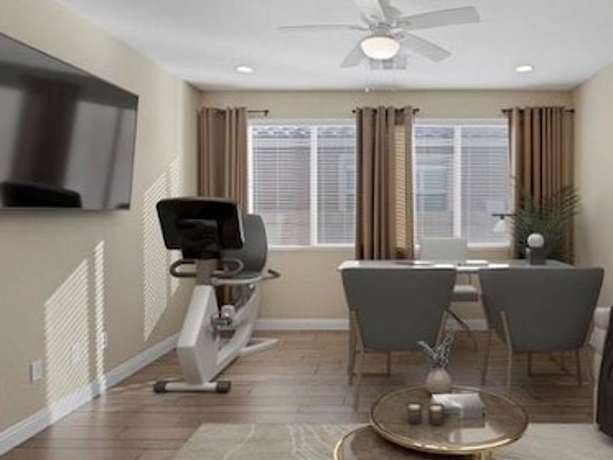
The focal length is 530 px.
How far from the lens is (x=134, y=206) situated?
15.2 feet

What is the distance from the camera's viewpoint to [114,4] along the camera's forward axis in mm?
3676

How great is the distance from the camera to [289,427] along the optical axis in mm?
3199

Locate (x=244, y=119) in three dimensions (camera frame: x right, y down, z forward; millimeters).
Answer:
(-637, -1200, 5963)

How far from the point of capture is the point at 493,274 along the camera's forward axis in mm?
3550

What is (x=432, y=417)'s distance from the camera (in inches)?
81.4

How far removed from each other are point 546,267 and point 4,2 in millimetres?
3609

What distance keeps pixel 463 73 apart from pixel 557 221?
1795mm

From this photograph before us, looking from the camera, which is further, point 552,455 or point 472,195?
point 472,195

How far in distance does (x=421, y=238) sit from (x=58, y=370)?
361 cm

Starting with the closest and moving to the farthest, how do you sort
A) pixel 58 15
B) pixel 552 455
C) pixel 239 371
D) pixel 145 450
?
1. pixel 552 455
2. pixel 145 450
3. pixel 58 15
4. pixel 239 371

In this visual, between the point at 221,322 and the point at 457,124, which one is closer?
the point at 221,322

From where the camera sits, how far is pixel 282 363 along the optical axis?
15.2 feet

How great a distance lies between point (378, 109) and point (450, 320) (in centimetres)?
247

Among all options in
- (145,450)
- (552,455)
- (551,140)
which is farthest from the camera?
(551,140)

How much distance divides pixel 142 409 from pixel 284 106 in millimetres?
3574

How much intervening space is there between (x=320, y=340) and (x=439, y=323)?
81.3 inches

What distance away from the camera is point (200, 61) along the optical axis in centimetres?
494

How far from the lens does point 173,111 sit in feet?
17.9

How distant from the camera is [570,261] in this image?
5.45m

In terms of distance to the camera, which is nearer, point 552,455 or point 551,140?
point 552,455

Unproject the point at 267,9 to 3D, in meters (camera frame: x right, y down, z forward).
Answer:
(-0.23, -1.46, 3.61)

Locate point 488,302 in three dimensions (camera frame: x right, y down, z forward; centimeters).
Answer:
(137, 54, 378)
